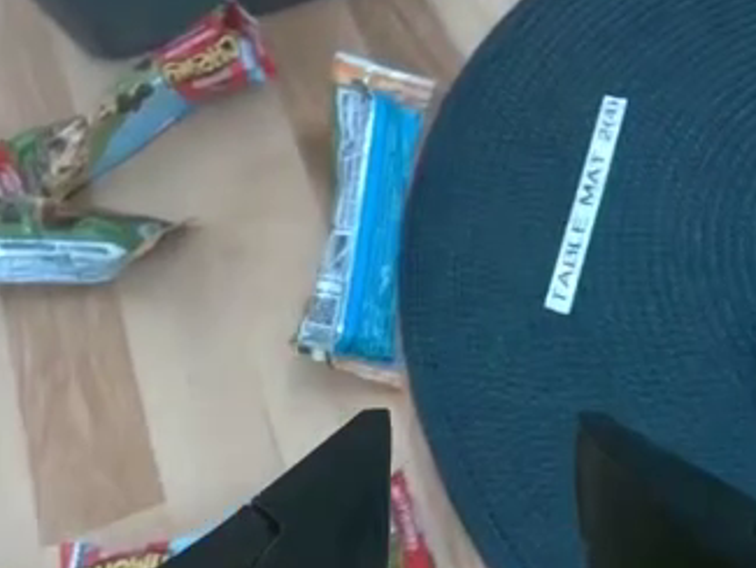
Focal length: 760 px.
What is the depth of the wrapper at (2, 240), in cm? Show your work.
True size ≈ 3.3 cm
Endpoints: (2, 199), (2, 282)
Apparent size = 282 - 199 = 83 px
Depth = focal length × true size / apparent size = 760 × 3.3 / 83 = 30.2 cm
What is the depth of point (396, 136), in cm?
29.6
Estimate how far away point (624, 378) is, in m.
0.268
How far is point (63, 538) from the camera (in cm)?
26.7
